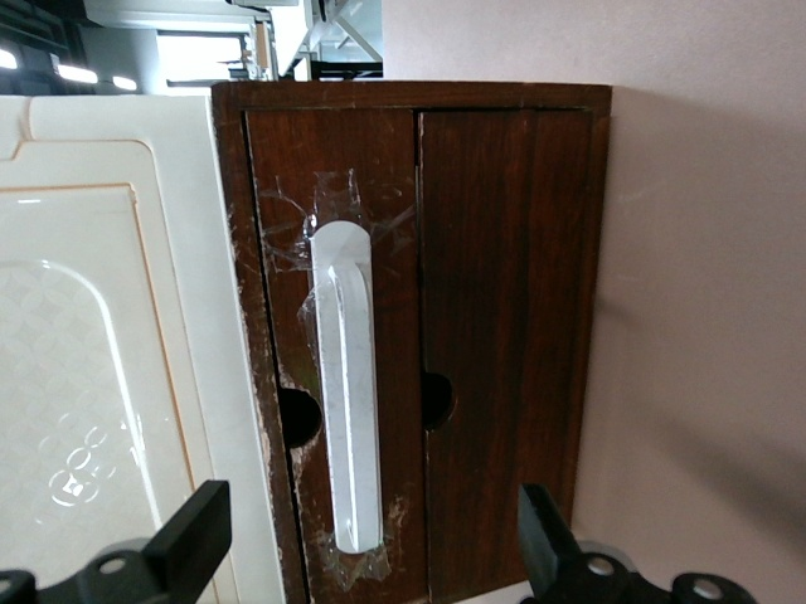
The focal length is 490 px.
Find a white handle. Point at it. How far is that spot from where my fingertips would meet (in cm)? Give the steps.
Where the fingertips would meet: pixel (370, 465), depth ≈ 16.3 cm
White handle: pixel (340, 244), depth ≈ 24.6 cm
Forward = object depth - fingertip depth = 24.6 - 16.3 = 8.3 cm
Right of the fingertips ≈ -2.1 cm
Down from the fingertips ≈ -8.5 cm
Distance = sqrt(forward^2 + right^2 + down^2) = sqrt(8.3^2 + (-2.1)^2 + (-8.5)^2) = 12.1 cm
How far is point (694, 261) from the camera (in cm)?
23.0
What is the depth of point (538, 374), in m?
0.311
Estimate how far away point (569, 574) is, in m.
0.104
